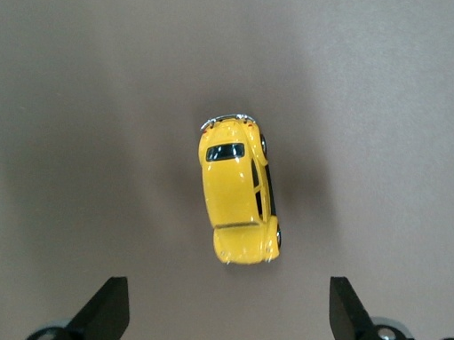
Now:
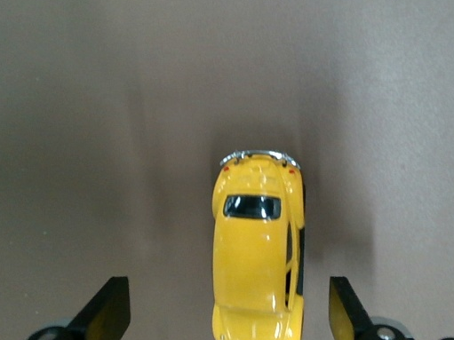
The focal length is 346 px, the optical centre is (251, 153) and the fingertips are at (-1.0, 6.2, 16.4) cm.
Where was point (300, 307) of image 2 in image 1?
[275, 223]
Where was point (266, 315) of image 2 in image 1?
[249, 227]
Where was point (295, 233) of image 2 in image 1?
[259, 167]
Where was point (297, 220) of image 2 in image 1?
[259, 158]
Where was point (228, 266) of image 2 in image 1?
[215, 195]
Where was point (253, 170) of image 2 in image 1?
[224, 128]
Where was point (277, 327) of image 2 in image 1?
[258, 236]
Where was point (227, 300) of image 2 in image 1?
[219, 220]
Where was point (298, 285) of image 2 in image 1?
[271, 209]
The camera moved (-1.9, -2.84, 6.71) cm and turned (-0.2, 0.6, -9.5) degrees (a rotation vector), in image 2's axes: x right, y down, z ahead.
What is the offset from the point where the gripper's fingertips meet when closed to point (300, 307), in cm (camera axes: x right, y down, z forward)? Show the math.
Match in image 1: (275, 223)
Lens distortion: small
Without the rotation = (275, 223) rotated by (0.2, -0.6, 9.5) degrees = (260, 224)
Disparity in y = 224 - 307 = -83 px
Pixels from centre = 224 - 153 = 71 px
Depth = (focal length × move down - pixels from centre × move ahead) / disparity = (346 × (-2.84) - 71 × 6.71) / (-83) = (-982.64 - 476.41) / (-83) = -1459.05 / (-83) = 17.6 cm
Right of the camera = (x - centre x) × depth / focal length = (300 - 251) × 17.6 / 346 = 2.5 cm
Down from the camera = (y - centre y) × depth / focal length = (307 - 153) × 17.6 / 346 = 7.8 cm
From the fingertips = (right, down, depth) - fingertips = (2.5, 7.8, 17.6) - (-1.0, 6.2, 16.4) = (3.5, 1.6, 1.2) cm
Between the fingers? no
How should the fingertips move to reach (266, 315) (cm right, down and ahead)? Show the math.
Match in image 1: (249, 227)
Lens distortion: small
Without the rotation = (249, 227) rotated by (0.2, -0.6, 9.5) degrees = (233, 224)
Disparity in y = 224 - 315 = -91 px
Pixels from centre = 224 - 153 = 71 px
Depth = (focal length × move down - pixels from centre × move ahead) / disparity = (346 × (-2.84) - 71 × 6.71) / (-91) = (-982.64 - 476.41) / (-91) = -1459.05 / (-91) = 16.0 cm
Right of the camera = (x - centre x) × depth / focal length = (266 - 251) × 16.0 / 346 = 0.7 cm
Down from the camera = (y - centre y) × depth / focal length = (315 - 153) × 16.0 / 346 = 7.5 cm
From the fingertips = (right, down, depth) - fingertips = (0.7, 7.5, 16.0) - (-1.0, 6.2, 16.4) = (1.7, 1.3, -0.4) cm
Between the fingers? maybe
